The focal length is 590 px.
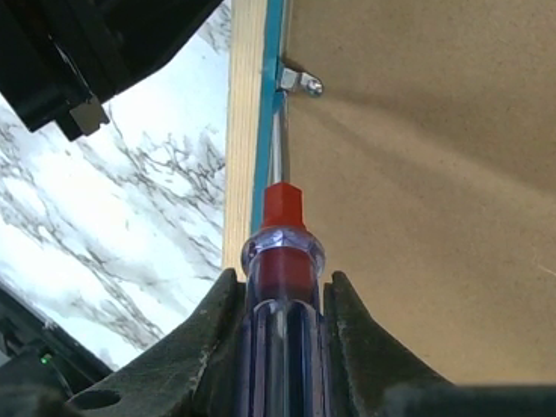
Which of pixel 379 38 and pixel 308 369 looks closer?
pixel 308 369

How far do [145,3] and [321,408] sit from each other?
11.2 centimetres

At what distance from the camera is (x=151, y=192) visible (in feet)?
1.009

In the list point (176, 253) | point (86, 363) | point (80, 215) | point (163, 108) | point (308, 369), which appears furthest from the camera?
point (86, 363)

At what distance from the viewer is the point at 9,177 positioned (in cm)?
40.2

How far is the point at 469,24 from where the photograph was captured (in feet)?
0.530

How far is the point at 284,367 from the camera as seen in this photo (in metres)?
0.102

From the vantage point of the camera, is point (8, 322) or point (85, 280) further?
point (8, 322)

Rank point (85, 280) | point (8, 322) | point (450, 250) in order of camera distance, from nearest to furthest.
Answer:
point (450, 250)
point (85, 280)
point (8, 322)

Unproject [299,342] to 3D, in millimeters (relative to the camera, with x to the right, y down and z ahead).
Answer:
(4, 24, 107)

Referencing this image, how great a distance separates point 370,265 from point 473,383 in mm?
58

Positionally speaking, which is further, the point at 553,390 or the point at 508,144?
the point at 508,144

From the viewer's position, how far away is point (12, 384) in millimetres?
441

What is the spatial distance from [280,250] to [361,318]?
0.027 meters

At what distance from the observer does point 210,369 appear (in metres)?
0.084

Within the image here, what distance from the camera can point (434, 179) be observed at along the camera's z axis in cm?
19.0

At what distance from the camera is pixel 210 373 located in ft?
0.273

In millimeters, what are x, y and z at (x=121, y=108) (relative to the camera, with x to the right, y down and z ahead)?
(-75, -49, 293)

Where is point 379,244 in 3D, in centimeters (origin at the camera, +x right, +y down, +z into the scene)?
(3.7, 1.3, 21.6)

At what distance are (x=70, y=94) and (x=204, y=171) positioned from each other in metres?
0.143

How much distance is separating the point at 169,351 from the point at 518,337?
0.142 metres

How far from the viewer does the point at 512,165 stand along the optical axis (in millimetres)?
170

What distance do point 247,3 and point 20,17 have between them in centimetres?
9.1
